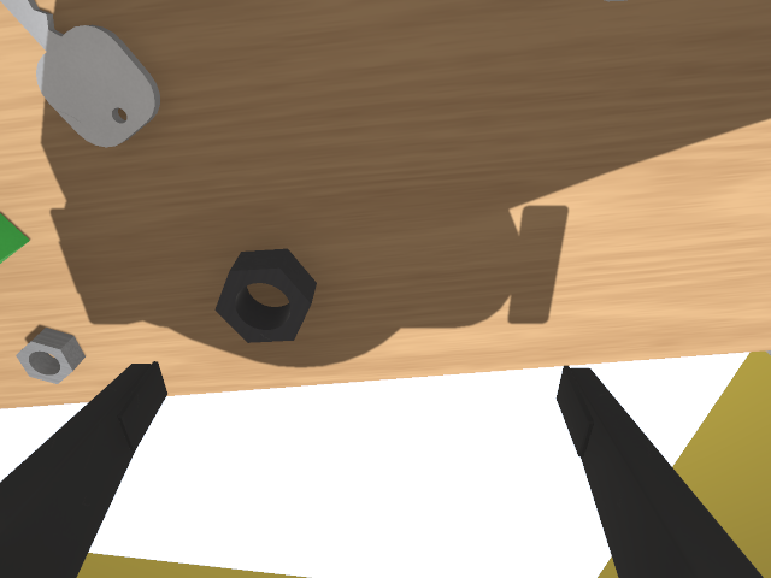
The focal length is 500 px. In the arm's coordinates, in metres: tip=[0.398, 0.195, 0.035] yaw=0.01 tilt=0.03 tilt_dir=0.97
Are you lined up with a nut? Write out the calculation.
Nut: pixel (259, 314)
Where the gripper would land: (365, 309)
Offset right in the image ≈ -0.034 m
Offset up in the image ≈ 0.001 m
Image right, in the arm's axes = (cos(yaw), sin(yaw)) = (cos(0.01), sin(0.01)) = (1.000, 0.010)
Image up, in the arm's axes = (-sin(yaw), cos(yaw)) = (-0.010, 1.000)
Move = offset right * image right + offset up * image up = -0.034 * (1.000, 0.010) + 0.001 * (-0.010, 1.000) = (-0.034, 0.001) m
Goal = tip + move = (0.398, 0.195) + (-0.034, 0.001) = (0.364, 0.196) m
Length of the move = sqrt((-0.034)^2 + 0.001^2) = 0.034 m
Lined up (within 0.02 m)? 0.034 >= 0.02, so no
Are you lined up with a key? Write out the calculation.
Key: pixel (89, 77)
Where the gripper would land: (365, 309)
Offset right in the image ≈ -0.069 m
Offset up in the image ≈ 0.072 m
Image right, in the arm's axes = (cos(yaw), sin(yaw)) = (cos(0.01), sin(0.01)) = (1.000, 0.010)
Image up, in the arm's axes = (-sin(yaw), cos(yaw)) = (-0.010, 1.000)
Move = offset right * image right + offset up * image up = -0.069 * (1.000, 0.010) + 0.072 * (-0.010, 1.000) = (-0.070, 0.071) m
Goal = tip + move = (0.398, 0.195) + (-0.070, 0.071) = (0.328, 0.266) m
Length of the move = sqrt((-0.070)^2 + 0.071^2) = 0.100 m
Lined up (within 0.02 m)? 0.100 >= 0.02, so no
